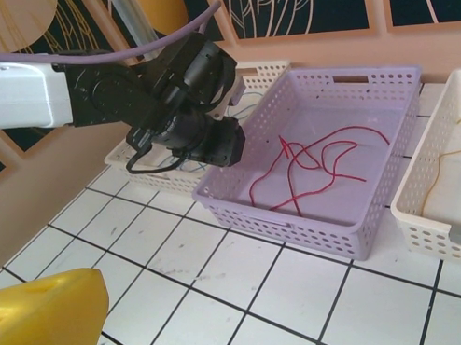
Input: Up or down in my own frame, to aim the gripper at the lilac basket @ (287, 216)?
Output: down
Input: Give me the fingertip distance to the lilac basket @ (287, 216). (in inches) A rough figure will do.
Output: 14 inches
